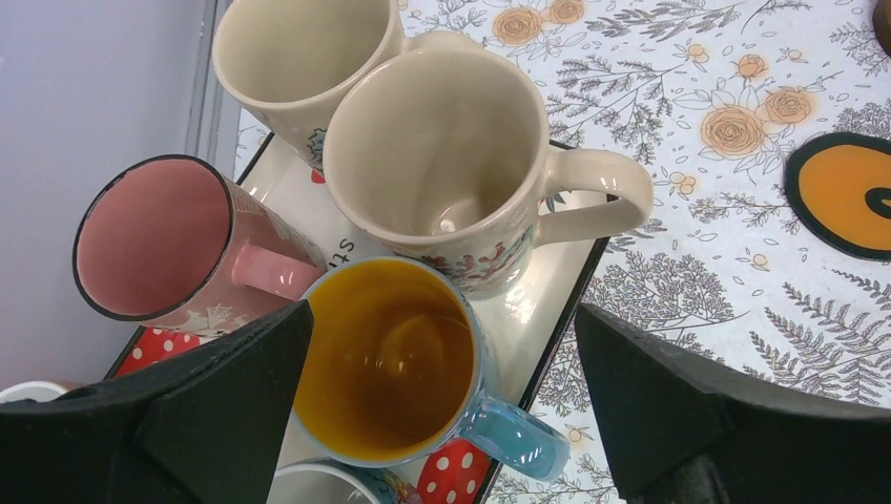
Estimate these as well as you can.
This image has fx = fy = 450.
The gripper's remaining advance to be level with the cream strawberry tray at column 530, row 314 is 7.5 cm.
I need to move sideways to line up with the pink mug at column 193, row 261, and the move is 14.7 cm left.
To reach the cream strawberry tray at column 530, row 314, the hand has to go right.
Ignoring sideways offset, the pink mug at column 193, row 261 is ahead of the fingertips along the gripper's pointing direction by 8.5 cm.
